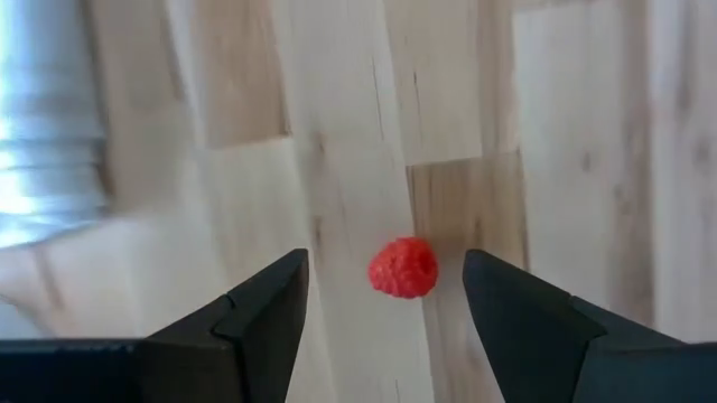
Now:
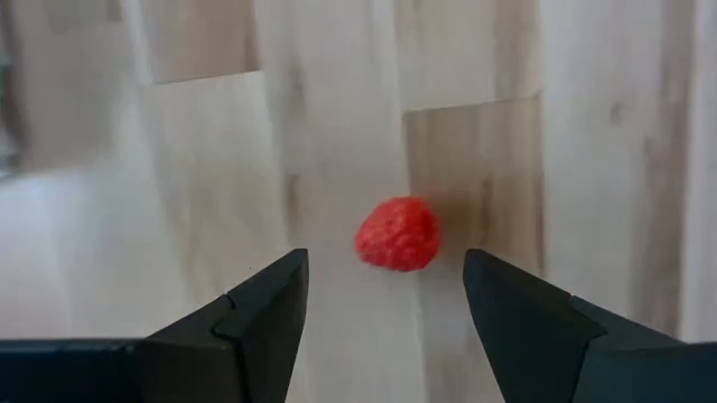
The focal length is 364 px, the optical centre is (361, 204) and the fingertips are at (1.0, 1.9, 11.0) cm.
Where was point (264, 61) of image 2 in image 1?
[293, 127]
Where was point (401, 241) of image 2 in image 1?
[402, 276]
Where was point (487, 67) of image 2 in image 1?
[475, 128]
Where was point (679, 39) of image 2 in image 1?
[637, 101]
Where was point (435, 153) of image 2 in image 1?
[434, 200]
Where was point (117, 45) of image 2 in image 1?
[180, 119]
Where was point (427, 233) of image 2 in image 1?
[425, 268]
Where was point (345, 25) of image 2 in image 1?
[357, 96]
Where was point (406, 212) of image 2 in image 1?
[407, 251]
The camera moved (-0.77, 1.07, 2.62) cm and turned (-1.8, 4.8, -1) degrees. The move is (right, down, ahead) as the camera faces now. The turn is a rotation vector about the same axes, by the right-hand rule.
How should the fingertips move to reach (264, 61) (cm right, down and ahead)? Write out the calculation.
Same point in image 1: (293, 127)
Lens distortion: small
With the camera's turn undone = (293, 127) rotated by (1.8, -4.8, 1) degrees = (262, 112)
Parallax in y = 112 - 61 = 51 px
Pixels from centre = 112 - 204 = -92 px
Depth = (focal length * move down - pixels from centre * move ahead) / parallax = (364 * 1.07 - (-92) * 2.62) / 51 = (389.48 - (-241.04)) / 51 = 630.52 / 51 = 12.4 cm
Right of the camera = (x - centre x) * depth / focal length = (264 - 361) * 12.4 / 364 = -3.3 cm
Down from the camera = (y - centre y) * depth / focal length = (61 - 204) * 12.4 / 364 = -4.9 cm
From the fingertips = (right, down, depth) - fingertips = (-3.3, -4.9, 12.4) - (1.0, 1.9, 11.0) = (-4.3, -6.8, 1.4) cm
Is that point where the fingertips would close? no
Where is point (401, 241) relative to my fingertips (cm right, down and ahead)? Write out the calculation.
Same point in image 1: (402, 276)
Lens distortion: small
With the camera's turn undone = (402, 276) rotated by (1.8, -4.8, 1) degrees = (370, 264)
Parallax in x = 370 - 401 = -31 px
Pixels from centre = 370 - 361 = 9 px
Depth = (focal length * move right - pixels from centre * move ahead) / parallax = (364 * (-0.77) - 9 * 2.62) / (-31) = (-280.28 - 23.58) / (-31) = -303.86 / (-31) = 9.8 cm
Right of the camera = (x - centre x) * depth / focal length = (401 - 361) * 9.8 / 364 = 1.1 cm
Down from the camera = (y - centre y) * depth / focal length = (241 - 204) * 9.8 / 364 = 1.0 cm
From the fingertips = (right, down, depth) - fingertips = (1.1, 1.0, 9.8) - (1.0, 1.9, 11.0) = (0.1, -0.9, -1.2) cm
Is that point where the fingertips would close? maybe
